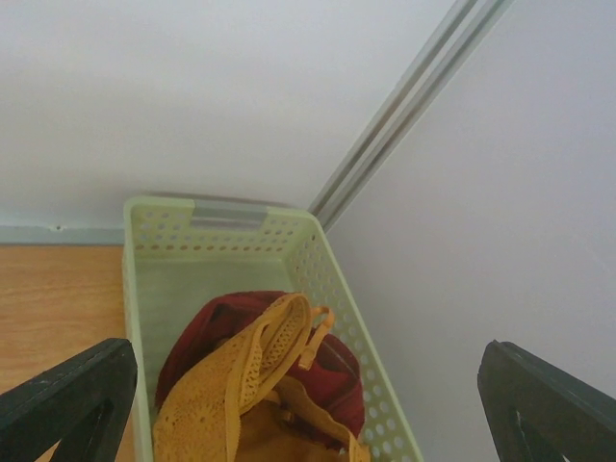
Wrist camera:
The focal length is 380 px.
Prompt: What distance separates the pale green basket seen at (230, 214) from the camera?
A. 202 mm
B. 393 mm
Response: B.

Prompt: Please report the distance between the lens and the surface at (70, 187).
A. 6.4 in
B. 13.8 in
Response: B.

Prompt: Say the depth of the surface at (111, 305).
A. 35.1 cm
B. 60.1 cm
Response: A.

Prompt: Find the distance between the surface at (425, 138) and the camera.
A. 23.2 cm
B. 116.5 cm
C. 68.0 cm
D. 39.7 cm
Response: D.

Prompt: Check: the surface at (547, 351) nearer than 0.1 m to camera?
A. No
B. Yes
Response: A.

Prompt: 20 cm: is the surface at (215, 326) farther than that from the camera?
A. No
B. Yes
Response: B.

